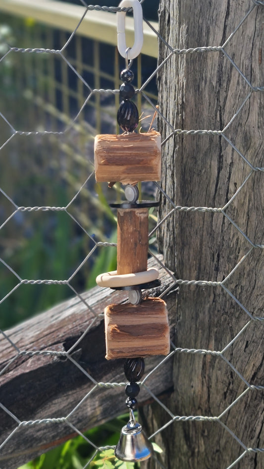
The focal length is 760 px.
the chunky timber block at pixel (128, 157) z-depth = 44.6 cm
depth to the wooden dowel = 45.9 cm
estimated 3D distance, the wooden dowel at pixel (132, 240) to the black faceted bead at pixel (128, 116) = 7.4 cm
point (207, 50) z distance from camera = 46.9 cm
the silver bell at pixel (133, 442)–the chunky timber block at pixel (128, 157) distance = 17.8 cm
